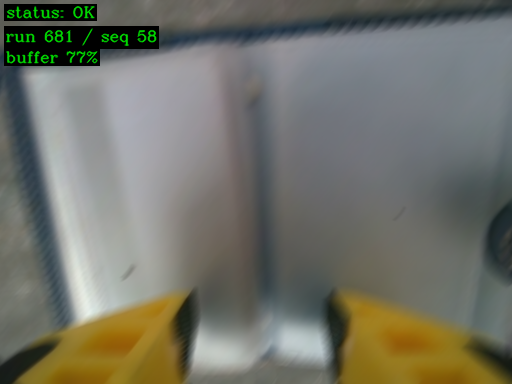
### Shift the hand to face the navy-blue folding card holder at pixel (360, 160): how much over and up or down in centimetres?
2.9 centimeters right / 4.1 centimeters up

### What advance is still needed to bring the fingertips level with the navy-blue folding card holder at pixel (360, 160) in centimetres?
around 1.6 centimeters

